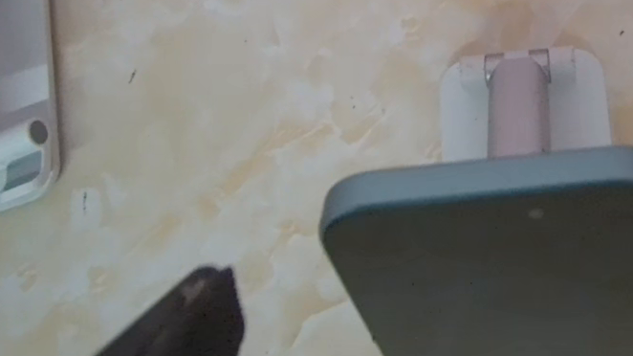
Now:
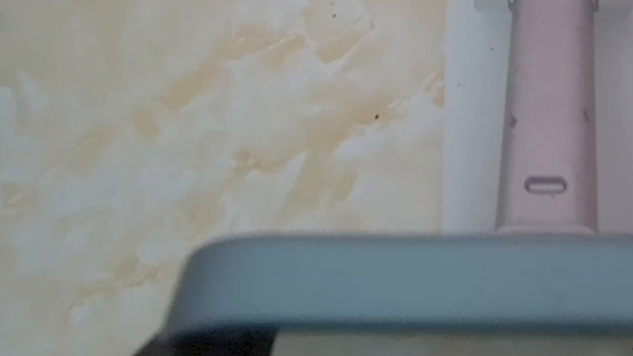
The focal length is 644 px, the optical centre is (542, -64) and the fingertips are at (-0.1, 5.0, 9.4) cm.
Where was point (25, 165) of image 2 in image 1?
[109, 250]
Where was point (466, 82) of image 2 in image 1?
[457, 146]
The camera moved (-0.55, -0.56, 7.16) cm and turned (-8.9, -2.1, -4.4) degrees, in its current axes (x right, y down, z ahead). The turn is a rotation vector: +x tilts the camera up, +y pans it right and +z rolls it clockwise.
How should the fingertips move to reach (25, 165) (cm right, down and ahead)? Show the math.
Same point in image 1: (109, 250)
Lens distortion: small
Corrected for the turn = (109, 250) rotated by (8.9, 2.1, 4.4) degrees = (148, 99)
Shift in x = 148 − 25 = 123 px
Pixels from centre = 148 − 542 = -394 px
Depth = (focal length × move right − pixels from centre × move ahead) ÷ shift = (644 × (-0.55) − (-394) × 7.16) ÷ 123 = (-354.2 − (-2821.04)) ÷ 123 = 2466.84 ÷ 123 = 20.1 cm
Right of the camera ≈ -16.2 cm
Down from the camera ≈ 6.7 cm
Offset = (right, down, depth) − fingertips = (-16.2, 6.7, 20.1) − (-0.1, 5.0, 9.4) = (-16.1, 1.7, 10.7) cm
If I closed now, would that point be between the fingertips? no
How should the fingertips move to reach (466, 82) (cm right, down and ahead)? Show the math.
Same point in image 1: (457, 146)
Lens distortion: small, but non-square pixels can throw off triangulation
Depth ≈ 19.6 cm
Right of the camera ≈ -2.3 cm
Down from the camera ≈ 4.2 cm
Offset = (right, down, depth) − fingertips = (-2.3, 4.2, 19.6) − (-0.1, 5.0, 9.4) = (-2.2, -0.8, 10.2) cm
If I closed now, would that point be between the fingertips? no
